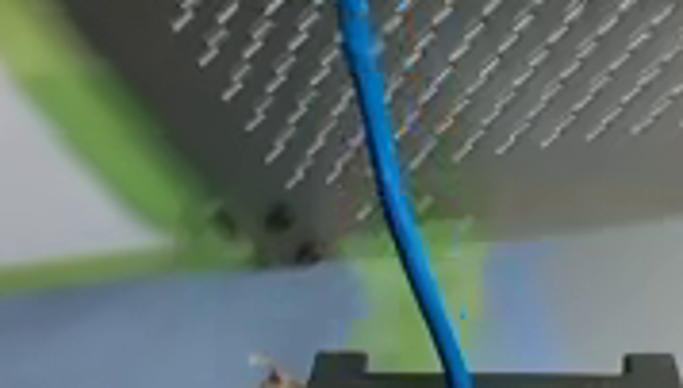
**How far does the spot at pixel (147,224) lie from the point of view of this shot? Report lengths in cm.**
approx. 58.5 cm

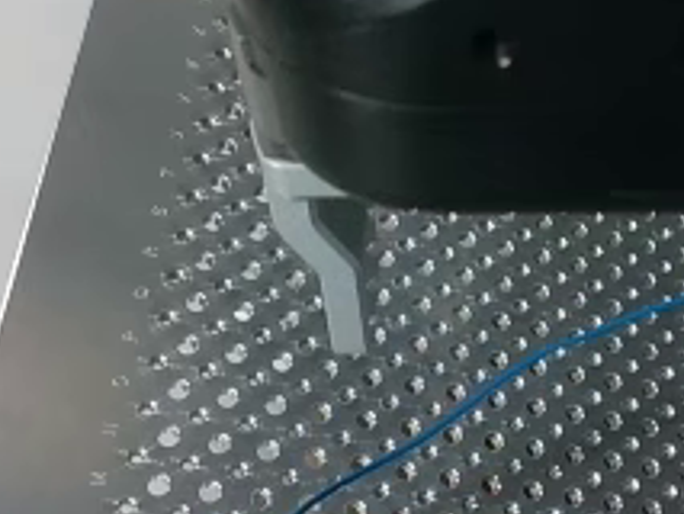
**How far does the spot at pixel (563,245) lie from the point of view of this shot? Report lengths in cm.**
approx. 48.8 cm

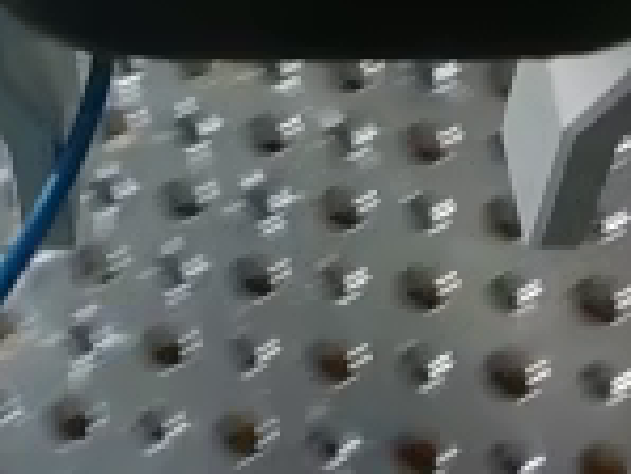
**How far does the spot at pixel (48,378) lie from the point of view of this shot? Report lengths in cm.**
approx. 21.5 cm

